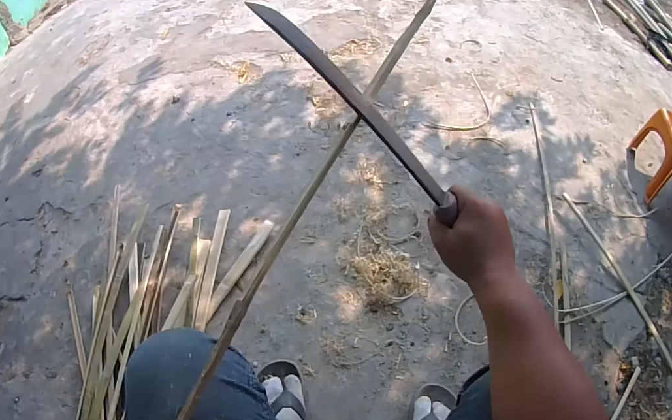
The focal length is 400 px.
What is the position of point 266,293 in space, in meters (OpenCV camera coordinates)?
(-0.152, 0.180, 0.849)

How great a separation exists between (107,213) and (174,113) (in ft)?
1.342

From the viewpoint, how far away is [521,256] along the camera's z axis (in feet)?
3.035

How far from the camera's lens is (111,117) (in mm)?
1199

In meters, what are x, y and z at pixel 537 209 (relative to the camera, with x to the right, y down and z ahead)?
(0.537, -0.020, 0.984)

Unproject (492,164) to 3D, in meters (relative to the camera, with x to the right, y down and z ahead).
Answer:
(0.436, -0.139, 1.067)

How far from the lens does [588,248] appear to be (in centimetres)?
91.7

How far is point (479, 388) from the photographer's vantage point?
16.80 inches

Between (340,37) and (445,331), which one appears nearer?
(445,331)

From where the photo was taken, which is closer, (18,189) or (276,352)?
(276,352)

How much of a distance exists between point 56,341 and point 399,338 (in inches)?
30.93

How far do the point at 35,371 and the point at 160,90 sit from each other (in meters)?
0.985

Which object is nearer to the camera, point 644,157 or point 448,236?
point 448,236

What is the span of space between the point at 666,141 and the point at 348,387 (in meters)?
1.180

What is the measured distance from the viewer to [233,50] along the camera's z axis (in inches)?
55.47

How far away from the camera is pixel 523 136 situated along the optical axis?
3.709ft

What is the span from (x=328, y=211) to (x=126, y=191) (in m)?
0.556

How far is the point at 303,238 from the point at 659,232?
1.067 m

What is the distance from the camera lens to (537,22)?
5.201ft

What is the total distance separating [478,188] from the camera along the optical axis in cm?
101.6

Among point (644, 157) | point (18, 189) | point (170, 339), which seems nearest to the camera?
point (170, 339)

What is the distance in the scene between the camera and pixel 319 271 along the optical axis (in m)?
0.893

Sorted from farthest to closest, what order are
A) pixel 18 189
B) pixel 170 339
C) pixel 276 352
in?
pixel 18 189, pixel 276 352, pixel 170 339
